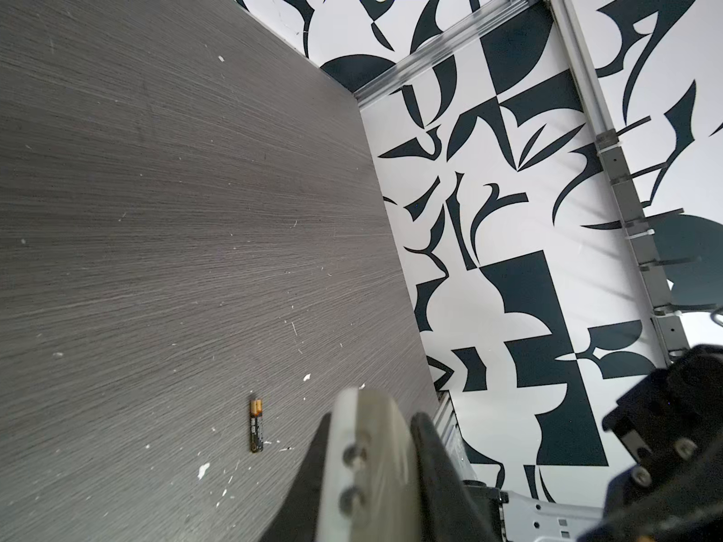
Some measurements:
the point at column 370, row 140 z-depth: 783 millimeters.
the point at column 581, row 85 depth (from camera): 538 millimeters.
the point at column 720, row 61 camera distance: 464 millimeters.
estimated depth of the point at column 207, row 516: 253 millimeters.
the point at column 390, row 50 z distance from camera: 656 millimeters.
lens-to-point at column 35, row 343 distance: 196 millimeters.
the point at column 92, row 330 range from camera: 219 millimeters.
